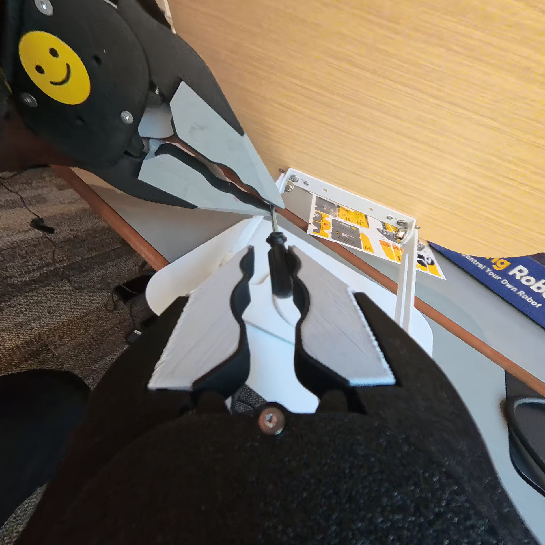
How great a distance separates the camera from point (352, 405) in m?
0.062

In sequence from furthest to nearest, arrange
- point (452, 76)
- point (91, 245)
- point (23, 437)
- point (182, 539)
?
point (91, 245) > point (23, 437) > point (452, 76) > point (182, 539)

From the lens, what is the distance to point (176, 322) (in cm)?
8.2

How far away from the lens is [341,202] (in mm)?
251

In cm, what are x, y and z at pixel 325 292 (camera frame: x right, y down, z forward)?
(2.2, 0.8, 9.7)

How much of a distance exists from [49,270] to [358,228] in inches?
43.92

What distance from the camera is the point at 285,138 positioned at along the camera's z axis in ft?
0.697

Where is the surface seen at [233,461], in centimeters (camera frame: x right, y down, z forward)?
(-0.8, 3.7, 4.5)

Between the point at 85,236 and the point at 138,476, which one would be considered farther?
the point at 85,236

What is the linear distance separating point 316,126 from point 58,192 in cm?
150.9

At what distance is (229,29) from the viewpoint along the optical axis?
15.4 centimetres

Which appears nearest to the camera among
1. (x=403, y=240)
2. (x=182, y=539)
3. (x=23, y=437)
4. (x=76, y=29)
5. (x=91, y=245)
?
(x=182, y=539)

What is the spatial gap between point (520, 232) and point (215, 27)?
0.286 meters

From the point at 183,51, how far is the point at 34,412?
0.418 metres

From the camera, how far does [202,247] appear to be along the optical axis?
221mm

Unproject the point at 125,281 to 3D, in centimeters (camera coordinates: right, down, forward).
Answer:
(-59.2, 3.7, 94.3)

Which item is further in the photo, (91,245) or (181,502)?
(91,245)

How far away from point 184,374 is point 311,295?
54mm

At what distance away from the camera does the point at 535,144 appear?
0.458 feet

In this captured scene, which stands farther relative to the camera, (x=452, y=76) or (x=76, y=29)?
(x=452, y=76)

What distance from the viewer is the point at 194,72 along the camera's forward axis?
0.121m

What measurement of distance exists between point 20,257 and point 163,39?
119.4cm

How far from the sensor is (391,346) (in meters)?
0.074
